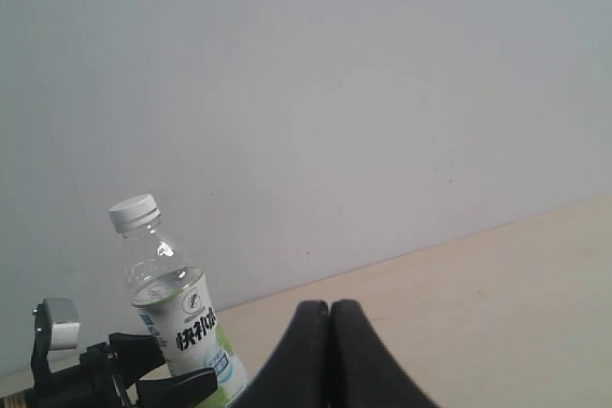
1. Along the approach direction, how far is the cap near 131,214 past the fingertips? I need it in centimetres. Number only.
31.3
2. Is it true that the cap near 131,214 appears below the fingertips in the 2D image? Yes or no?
No.
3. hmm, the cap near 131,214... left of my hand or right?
left
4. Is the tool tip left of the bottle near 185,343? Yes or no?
No.
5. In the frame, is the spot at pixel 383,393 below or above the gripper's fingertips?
Below.
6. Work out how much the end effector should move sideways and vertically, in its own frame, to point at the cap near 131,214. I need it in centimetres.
left by 15.9 / down by 10.0
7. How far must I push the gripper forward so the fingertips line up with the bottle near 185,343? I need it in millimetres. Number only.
296
